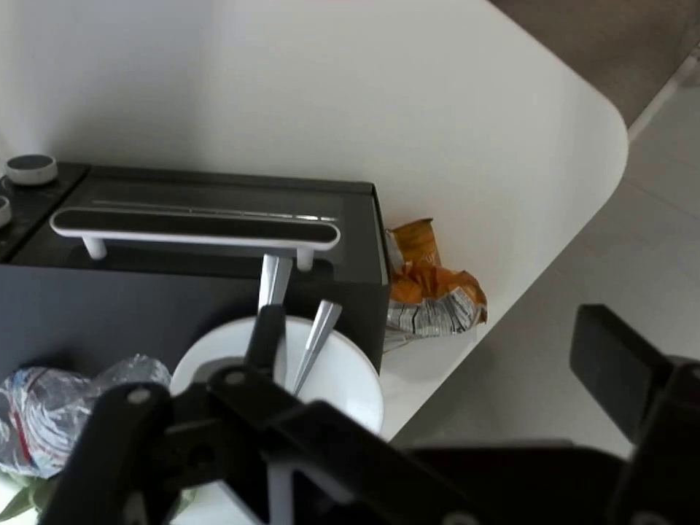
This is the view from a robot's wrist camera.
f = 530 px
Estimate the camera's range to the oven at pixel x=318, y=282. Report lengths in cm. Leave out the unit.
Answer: 39.9
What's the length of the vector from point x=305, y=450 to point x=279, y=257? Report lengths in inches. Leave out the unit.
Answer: 11.5
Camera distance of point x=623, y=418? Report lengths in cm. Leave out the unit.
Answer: 13.6
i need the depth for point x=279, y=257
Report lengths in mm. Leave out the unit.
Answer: 373
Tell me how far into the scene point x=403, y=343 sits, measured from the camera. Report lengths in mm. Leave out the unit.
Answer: 658
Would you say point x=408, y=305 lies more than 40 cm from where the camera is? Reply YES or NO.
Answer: YES
